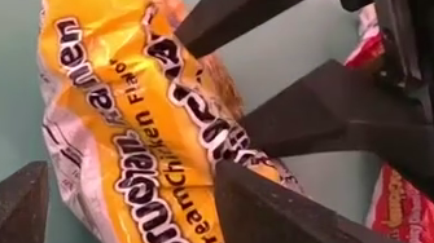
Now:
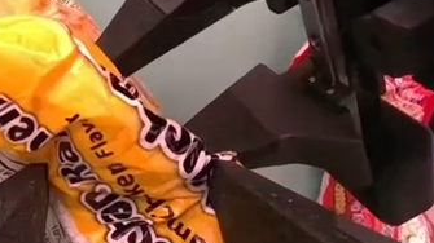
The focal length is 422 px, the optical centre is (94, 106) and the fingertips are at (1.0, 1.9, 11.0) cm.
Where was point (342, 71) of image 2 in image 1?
[415, 64]
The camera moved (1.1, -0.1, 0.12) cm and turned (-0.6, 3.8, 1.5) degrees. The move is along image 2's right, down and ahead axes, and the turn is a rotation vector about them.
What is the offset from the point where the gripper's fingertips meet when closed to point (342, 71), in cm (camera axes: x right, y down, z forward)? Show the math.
Match in image 1: (415, 64)
Lens distortion: small
With the camera's turn undone = (415, 64) rotated by (0.6, -3.8, -1.5) degrees = (372, 54)
Disparity in x = 372 − 342 = 30 px
Pixels from centre = 372 − 94 = 278 px
Depth = (focal length × move right − pixels from centre × move ahead) ÷ disparity = (422 × 1.1 − 278 × 0.12) ÷ 30 = (464.2 − 33.36) ÷ 30 = 430.84 ÷ 30 = 14.4 cm
Right of the camera = (x − centre x) × depth ÷ focal length = (342 − 94) × 14.4 ÷ 422 = 8.5 cm
Down from the camera = (y − centre y) × depth ÷ focal length = (71 − 106) × 14.4 ÷ 422 = -1.2 cm
From the fingertips = (right, down, depth) − fingertips = (8.5, -1.2, 14.4) − (1.0, 1.9, 11.0) = (7.5, -3.1, 3.4) cm
Would closing now pinch that exact spot? no
